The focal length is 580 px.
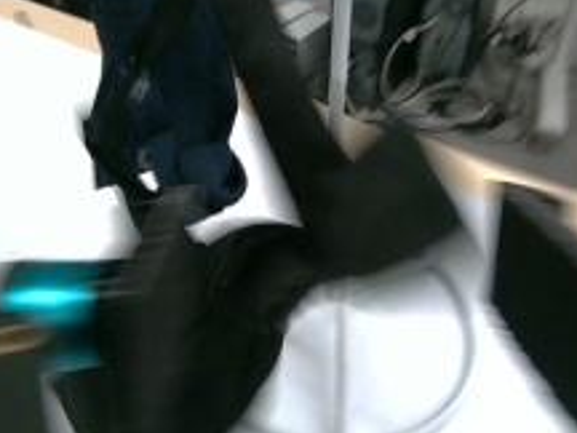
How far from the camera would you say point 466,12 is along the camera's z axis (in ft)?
5.113

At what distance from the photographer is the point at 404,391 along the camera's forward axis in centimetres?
27.3

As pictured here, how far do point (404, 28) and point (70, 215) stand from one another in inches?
55.34

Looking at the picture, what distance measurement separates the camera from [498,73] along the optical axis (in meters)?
1.817

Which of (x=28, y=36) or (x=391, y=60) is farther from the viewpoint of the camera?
(x=391, y=60)

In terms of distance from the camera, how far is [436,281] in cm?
32.2

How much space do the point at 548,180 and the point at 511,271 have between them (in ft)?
4.764

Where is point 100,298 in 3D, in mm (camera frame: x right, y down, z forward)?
(-24, 11, 75)

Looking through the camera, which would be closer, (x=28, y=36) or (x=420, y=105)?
(x=28, y=36)

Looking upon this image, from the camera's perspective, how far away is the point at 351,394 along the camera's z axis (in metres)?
0.272

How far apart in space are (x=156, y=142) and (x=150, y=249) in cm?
11.0

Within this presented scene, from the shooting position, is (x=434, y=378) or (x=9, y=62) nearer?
(x=434, y=378)

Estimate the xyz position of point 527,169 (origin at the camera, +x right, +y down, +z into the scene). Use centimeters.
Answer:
(59.2, -11.7, 144.3)

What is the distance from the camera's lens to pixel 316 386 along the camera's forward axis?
27.4 centimetres

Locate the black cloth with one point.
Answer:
(209, 327)

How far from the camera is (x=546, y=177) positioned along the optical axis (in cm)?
142.6

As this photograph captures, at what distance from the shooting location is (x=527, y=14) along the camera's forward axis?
2.052 m

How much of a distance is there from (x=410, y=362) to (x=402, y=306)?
3.4 cm
